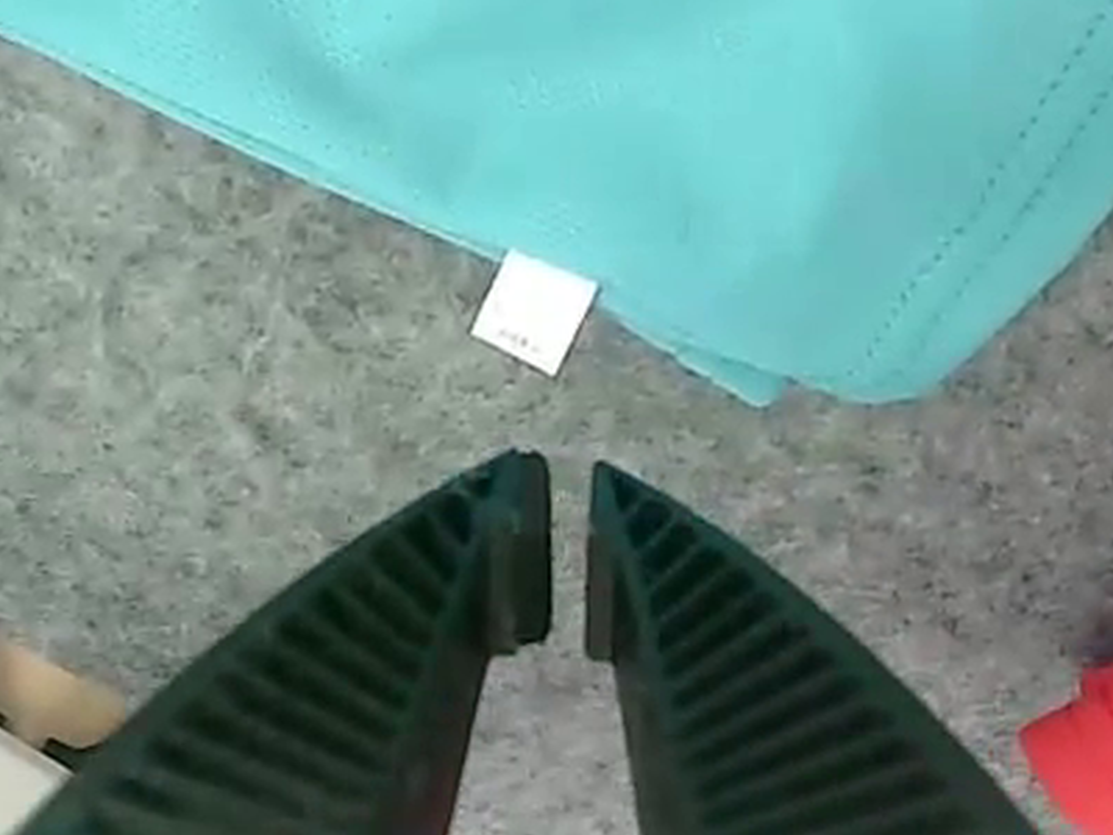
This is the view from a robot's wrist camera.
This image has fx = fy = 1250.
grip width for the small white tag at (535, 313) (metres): 0.016
